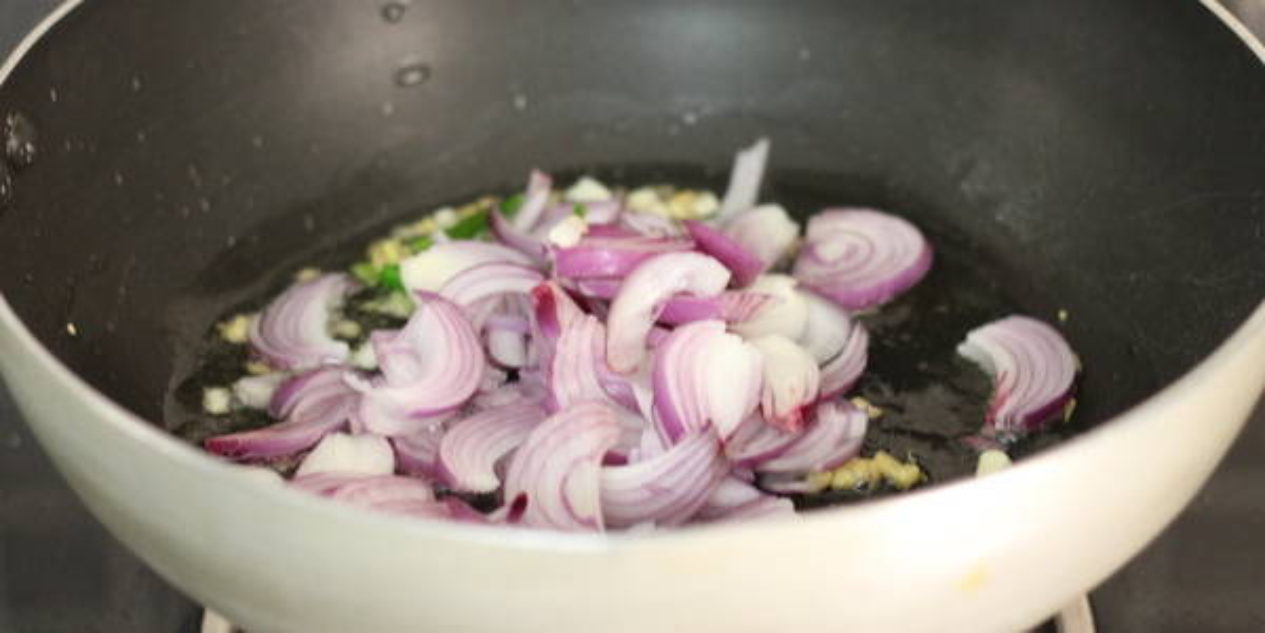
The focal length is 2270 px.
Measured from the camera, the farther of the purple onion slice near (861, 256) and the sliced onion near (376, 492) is the purple onion slice.
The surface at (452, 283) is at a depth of 68.2 cm.
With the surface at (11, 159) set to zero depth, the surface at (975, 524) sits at -12.7 cm.
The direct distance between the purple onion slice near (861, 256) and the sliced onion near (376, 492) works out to 18.6 cm.
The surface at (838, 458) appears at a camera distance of 64.2 cm.
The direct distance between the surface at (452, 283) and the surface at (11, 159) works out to 13.4 cm.
